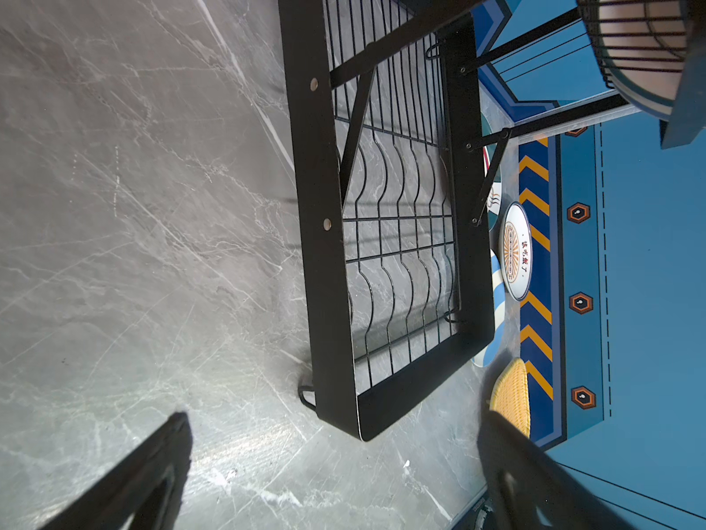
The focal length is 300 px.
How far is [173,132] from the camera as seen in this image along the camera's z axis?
19.7cm

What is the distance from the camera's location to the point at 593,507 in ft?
0.214

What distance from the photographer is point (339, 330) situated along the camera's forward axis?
21.9cm

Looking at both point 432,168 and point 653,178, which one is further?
point 653,178

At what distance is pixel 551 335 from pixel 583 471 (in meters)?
0.273

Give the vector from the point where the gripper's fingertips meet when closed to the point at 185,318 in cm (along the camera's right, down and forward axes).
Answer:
(-11.1, -1.5, 10.7)

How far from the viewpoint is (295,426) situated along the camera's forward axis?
0.873ft

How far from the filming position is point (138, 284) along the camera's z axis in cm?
18.2

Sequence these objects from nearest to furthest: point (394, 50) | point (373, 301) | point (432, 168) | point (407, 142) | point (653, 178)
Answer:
1. point (394, 50)
2. point (373, 301)
3. point (407, 142)
4. point (432, 168)
5. point (653, 178)

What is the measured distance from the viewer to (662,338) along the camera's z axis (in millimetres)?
624

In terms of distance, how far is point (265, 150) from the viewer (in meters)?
0.247

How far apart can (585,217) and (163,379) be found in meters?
0.862

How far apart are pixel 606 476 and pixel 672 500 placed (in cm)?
9.2

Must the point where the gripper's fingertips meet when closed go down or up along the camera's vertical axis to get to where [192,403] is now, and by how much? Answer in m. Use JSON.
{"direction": "down", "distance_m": 0.042}

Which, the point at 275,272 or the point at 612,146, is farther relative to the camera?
the point at 612,146

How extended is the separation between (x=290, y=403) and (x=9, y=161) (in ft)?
0.775

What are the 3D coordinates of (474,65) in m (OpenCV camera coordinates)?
(0.158, -0.244, 0.394)

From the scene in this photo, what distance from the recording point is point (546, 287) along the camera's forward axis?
0.758 meters

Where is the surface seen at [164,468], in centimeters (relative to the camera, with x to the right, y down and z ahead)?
(-4.8, 4.8, 7.4)

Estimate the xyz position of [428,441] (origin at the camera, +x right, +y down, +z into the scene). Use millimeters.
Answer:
(104, 231, 425)

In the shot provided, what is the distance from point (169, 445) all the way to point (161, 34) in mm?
237

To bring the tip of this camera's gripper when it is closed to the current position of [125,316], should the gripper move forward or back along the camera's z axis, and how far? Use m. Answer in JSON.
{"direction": "forward", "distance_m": 0.082}

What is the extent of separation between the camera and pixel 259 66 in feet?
0.803

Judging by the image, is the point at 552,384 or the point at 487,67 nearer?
the point at 487,67

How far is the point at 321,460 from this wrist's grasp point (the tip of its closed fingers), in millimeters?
232

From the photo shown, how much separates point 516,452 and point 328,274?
15.8 centimetres

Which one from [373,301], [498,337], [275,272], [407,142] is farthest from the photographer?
[498,337]
